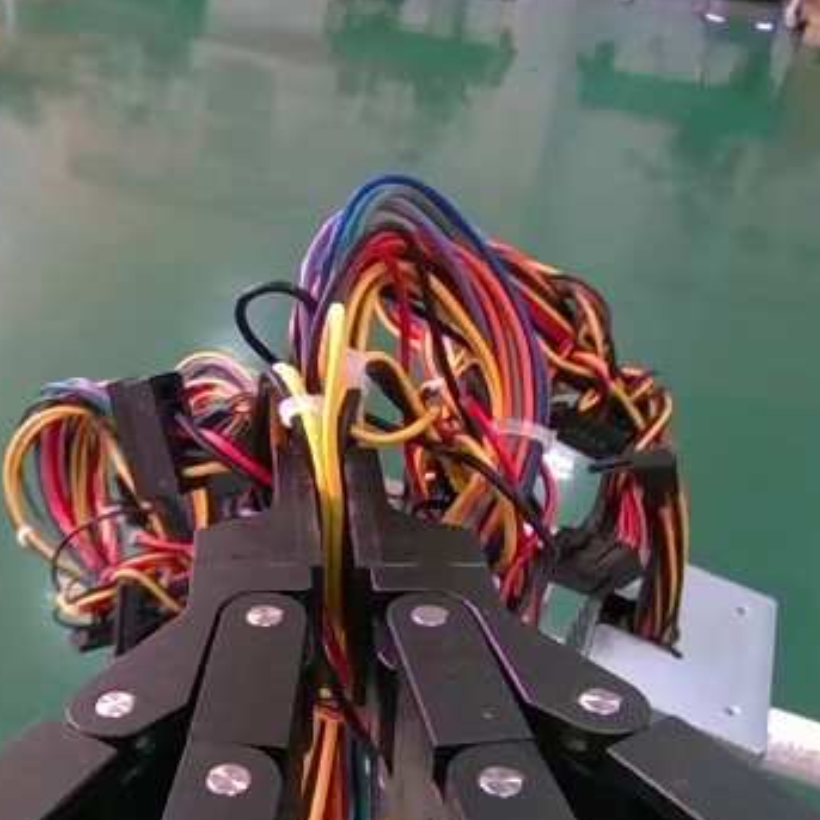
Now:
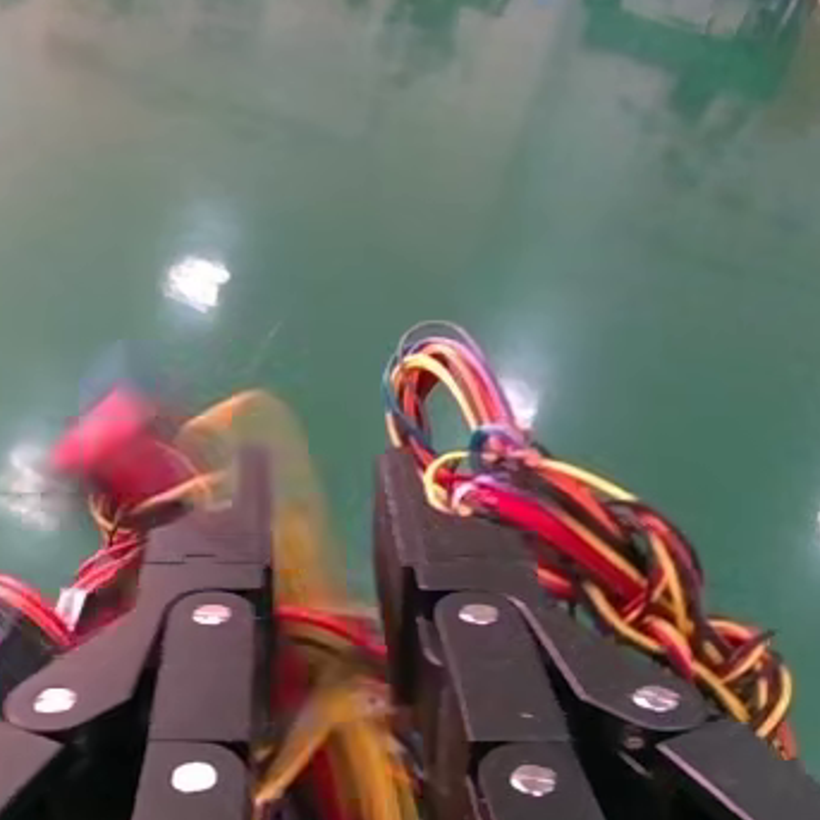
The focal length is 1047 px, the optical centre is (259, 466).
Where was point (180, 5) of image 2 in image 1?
[193, 109]
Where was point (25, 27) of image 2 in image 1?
[48, 144]
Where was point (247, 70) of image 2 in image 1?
[261, 160]
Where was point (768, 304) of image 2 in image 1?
[783, 324]
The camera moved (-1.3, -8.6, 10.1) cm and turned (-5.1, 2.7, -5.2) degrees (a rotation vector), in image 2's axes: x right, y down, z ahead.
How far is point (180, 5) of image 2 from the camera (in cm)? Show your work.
In image 1: (193, 109)
Lens distortion: small
Without the rotation = (193, 109) rotated by (5.1, -2.7, 5.2) degrees = (178, -7)
Shift in y = -7 - 5 = -12 px
Pixels from centre = -7 - 466 = -473 px
Depth = (focal length * move down - pixels from centre * move ahead) / shift = (1047 * (-8.6) - (-473) * 10.1) / (-12) = (-9004.2 - (-4777.3)) / (-12) = -4226.9 / (-12) = 352.2 cm
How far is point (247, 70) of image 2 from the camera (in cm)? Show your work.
In image 1: (261, 160)
Lens distortion: small
Without the rotation = (261, 160) rotated by (5.1, -2.7, 5.2) degrees = (244, 55)
Shift in y = 55 - 70 = -15 px
Pixels from centre = 55 - 466 = -411 px
Depth = (focal length * move down - pixels from centre * move ahead) / shift = (1047 * (-8.6) - (-411) * 10.1) / (-15) = (-9004.2 - (-4151.1)) / (-15) = -4853.1 / (-15) = 323.5 cm
